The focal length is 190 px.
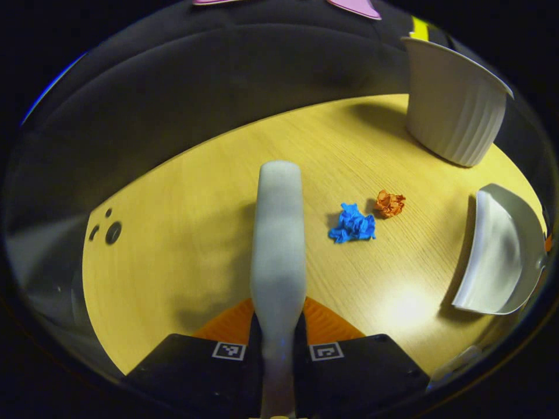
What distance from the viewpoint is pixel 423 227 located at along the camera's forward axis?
17.9cm

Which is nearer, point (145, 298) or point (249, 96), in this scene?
point (145, 298)

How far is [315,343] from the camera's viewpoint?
0.074m

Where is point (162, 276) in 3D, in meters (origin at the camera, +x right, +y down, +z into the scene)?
(-0.147, 0.095, 0.187)

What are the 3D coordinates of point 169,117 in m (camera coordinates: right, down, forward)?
(-0.195, -0.190, 0.253)

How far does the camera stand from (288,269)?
0.109 metres

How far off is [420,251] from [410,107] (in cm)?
30.8

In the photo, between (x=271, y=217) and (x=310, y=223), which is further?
(x=310, y=223)

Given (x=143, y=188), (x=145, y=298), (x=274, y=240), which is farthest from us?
(x=143, y=188)

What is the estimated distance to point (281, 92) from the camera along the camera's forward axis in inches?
12.32

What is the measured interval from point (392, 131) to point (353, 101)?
163mm

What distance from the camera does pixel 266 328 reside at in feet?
0.302

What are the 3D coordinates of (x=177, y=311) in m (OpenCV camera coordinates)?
(-0.118, 0.134, 0.162)

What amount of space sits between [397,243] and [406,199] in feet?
0.238

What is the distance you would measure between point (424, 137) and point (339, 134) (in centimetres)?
16.9

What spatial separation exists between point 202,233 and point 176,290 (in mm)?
88

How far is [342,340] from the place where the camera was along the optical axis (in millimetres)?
68

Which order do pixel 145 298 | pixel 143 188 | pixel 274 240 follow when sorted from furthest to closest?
pixel 143 188 > pixel 145 298 > pixel 274 240

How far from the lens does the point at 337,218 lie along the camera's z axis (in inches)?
7.97

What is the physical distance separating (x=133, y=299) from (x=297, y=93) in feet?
1.681

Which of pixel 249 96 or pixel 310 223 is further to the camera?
pixel 249 96

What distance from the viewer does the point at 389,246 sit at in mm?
176

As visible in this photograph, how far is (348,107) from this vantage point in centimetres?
35.3
